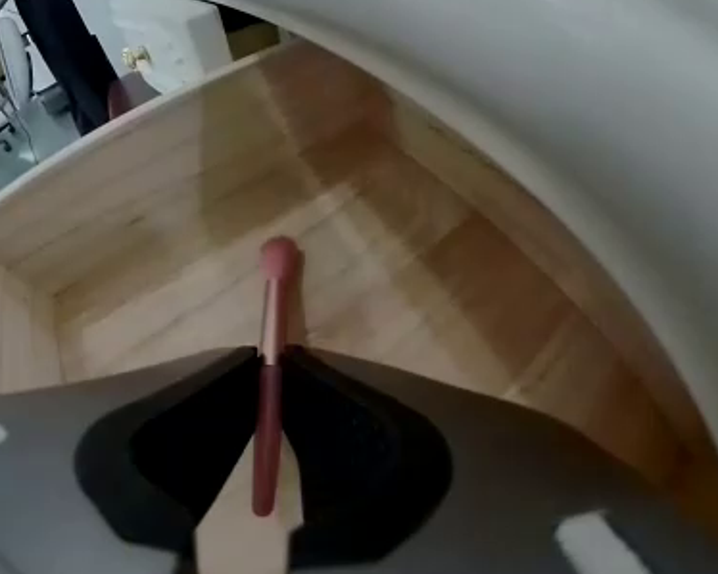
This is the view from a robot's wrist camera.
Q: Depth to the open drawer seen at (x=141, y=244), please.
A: Somewhere near 15.1cm.
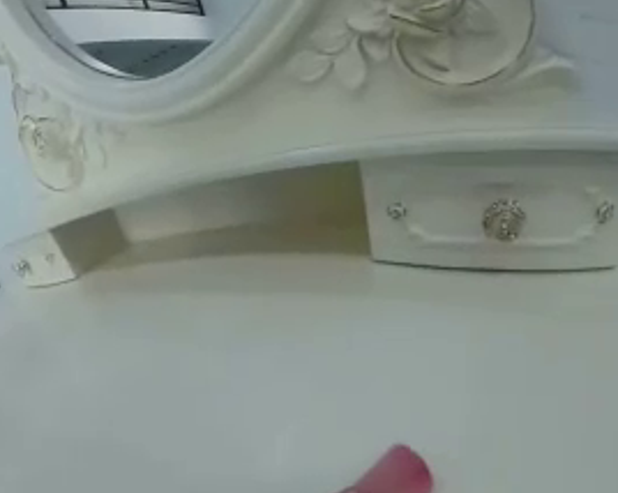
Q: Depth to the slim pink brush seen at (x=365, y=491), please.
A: Somewhere near 10.8cm.
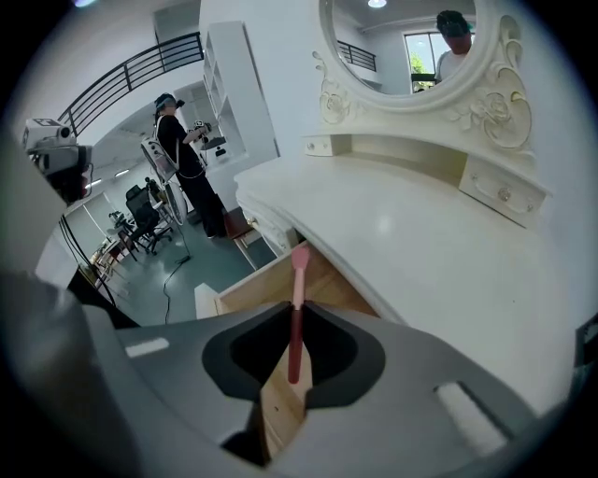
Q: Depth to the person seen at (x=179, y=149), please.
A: Somewhere near 93.2cm.
